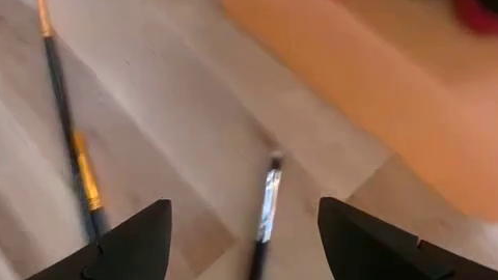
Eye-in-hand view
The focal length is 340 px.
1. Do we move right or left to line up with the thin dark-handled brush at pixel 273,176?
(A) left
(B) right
B
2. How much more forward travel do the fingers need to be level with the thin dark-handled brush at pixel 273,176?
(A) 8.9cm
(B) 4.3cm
B
